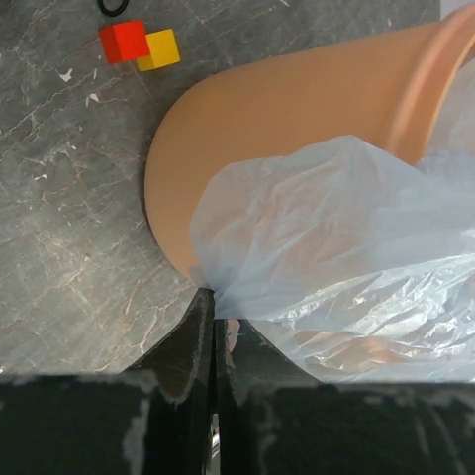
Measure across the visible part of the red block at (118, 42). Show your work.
Physical size: about 3.2 cm
Edges: (103, 46), (144, 37)
Apparent size = sqrt((144 - 103)^2 + (46 - 37)^2) = 42 px
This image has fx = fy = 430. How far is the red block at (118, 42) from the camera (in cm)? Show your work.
Depth = focal length * physical size / apparent size = 430 * 3.2 / 42 = 32.8 cm
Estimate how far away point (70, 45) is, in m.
0.312
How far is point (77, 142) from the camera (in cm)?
32.9
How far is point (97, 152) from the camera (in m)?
0.341
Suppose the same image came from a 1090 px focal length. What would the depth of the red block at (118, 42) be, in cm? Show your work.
Depth = focal length * physical size / apparent size = 1090 * 3.2 / 42 = 83.0 cm
